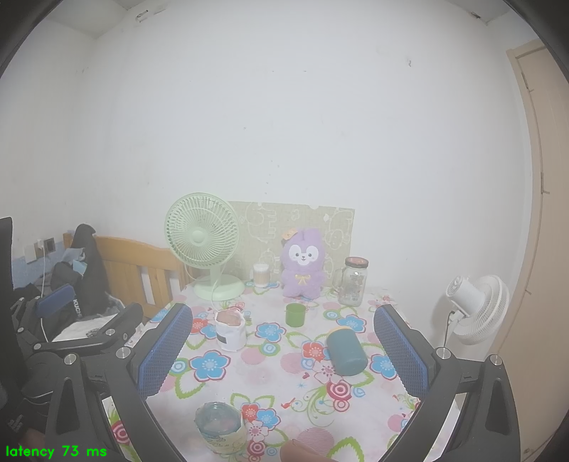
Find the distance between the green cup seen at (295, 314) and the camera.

Approximately 523mm

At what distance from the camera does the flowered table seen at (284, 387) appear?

Approximately 339mm

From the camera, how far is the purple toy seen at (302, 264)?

Approximately 669mm

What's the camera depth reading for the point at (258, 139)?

Approximately 680mm

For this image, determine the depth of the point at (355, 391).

Approximately 320mm

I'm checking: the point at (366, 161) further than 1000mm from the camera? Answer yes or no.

No

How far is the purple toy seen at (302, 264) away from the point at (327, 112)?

Approximately 519mm

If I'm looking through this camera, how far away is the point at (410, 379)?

Approximately 63mm

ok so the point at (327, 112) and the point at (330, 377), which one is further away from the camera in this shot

The point at (327, 112)

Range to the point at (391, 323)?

Approximately 89mm

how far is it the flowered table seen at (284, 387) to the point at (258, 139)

Approximately 710mm

